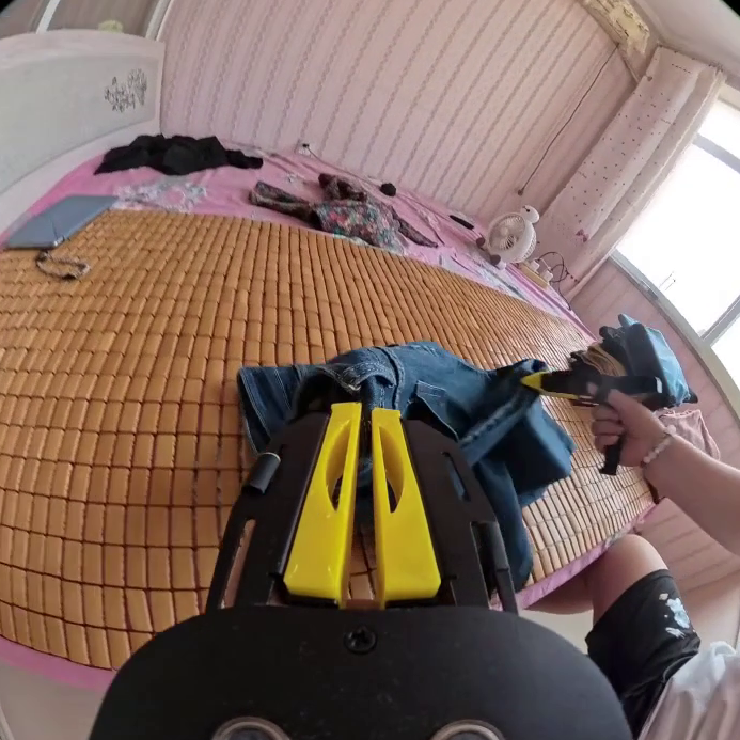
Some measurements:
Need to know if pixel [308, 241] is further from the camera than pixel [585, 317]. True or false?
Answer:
false
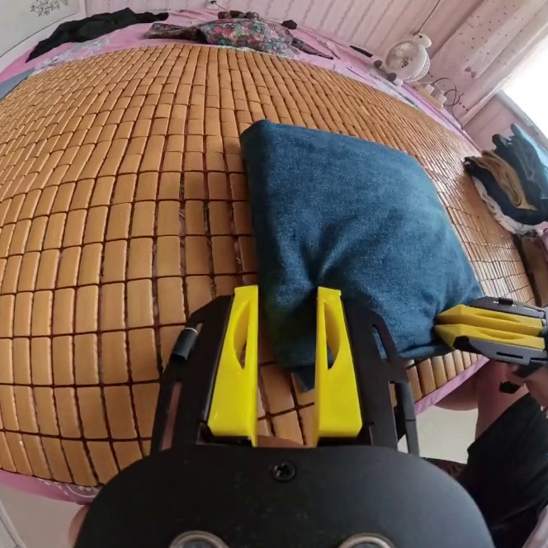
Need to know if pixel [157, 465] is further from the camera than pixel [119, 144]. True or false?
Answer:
false
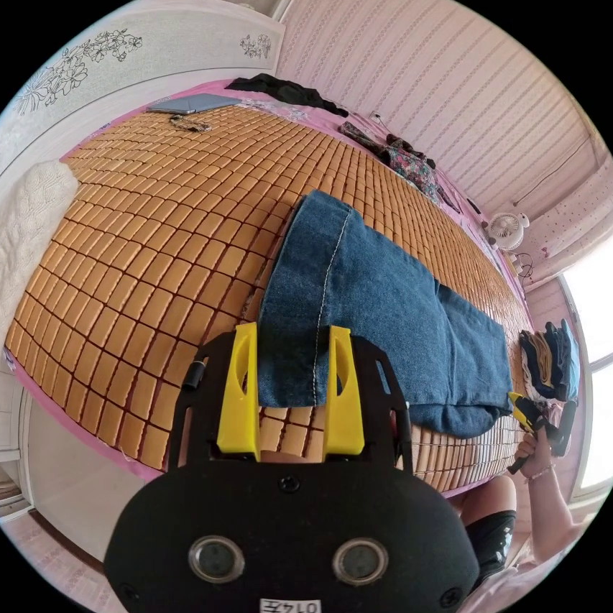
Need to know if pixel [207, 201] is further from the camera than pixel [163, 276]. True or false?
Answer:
true
